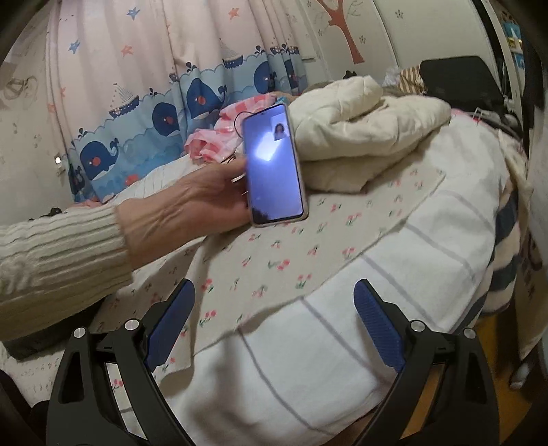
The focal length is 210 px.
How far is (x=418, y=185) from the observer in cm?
18.5

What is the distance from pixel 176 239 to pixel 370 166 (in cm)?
23.0

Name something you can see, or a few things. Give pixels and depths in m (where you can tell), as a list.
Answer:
- cream padded jacket (360, 137): 0.204 m
- white striped sheet (343, 343)
- lit phone (274, 165): 0.232 m

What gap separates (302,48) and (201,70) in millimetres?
796

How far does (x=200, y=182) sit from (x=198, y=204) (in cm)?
2.3

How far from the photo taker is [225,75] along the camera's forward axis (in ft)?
3.239

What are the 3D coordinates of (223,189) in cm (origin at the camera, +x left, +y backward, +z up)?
(5.3, -22.4, 3.6)

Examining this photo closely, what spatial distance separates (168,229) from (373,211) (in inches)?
7.71

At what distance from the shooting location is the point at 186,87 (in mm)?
877

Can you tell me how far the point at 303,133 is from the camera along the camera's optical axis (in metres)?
0.231

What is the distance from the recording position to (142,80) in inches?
33.30

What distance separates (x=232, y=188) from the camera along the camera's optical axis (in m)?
0.235

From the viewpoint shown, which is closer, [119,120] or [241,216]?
[241,216]

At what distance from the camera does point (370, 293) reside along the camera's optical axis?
0.093 metres

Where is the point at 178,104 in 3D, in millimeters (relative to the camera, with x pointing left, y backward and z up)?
(497, -907, 622)

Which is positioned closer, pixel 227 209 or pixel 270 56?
pixel 227 209

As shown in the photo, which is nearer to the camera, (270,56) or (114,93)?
(114,93)

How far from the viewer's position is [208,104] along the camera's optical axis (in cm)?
94.8
